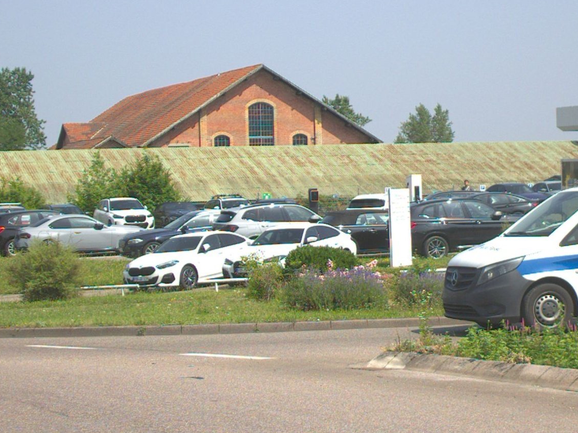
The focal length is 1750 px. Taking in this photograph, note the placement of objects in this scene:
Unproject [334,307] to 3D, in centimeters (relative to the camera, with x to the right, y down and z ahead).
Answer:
(66, 132, 2564)

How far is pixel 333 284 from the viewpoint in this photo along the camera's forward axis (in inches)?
1020

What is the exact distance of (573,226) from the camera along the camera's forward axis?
69.7 feet

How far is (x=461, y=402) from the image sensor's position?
46.1ft

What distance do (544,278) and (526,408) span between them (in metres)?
7.68

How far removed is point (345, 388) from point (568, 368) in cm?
199

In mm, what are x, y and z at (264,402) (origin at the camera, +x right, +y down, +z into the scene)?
(-198, 1489, 14109)

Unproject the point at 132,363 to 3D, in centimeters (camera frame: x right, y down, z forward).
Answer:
(-162, 151, 1810)

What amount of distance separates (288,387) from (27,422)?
3126 millimetres

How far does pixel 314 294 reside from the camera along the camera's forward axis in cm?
2606

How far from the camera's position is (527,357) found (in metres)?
16.0

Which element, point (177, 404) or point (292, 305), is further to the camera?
point (292, 305)

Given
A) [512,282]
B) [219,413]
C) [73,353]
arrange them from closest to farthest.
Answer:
[219,413] < [73,353] < [512,282]

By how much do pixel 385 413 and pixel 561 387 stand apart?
2658mm

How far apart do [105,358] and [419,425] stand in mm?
7012

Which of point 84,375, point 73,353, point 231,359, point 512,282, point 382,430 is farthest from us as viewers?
point 512,282

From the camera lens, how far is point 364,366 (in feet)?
57.6

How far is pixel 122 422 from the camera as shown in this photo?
12.8 m

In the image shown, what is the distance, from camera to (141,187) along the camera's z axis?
79711 mm

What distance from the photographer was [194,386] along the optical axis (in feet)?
50.7

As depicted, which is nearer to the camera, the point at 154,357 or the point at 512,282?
the point at 154,357

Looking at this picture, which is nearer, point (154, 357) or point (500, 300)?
point (154, 357)

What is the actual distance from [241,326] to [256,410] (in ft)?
33.2
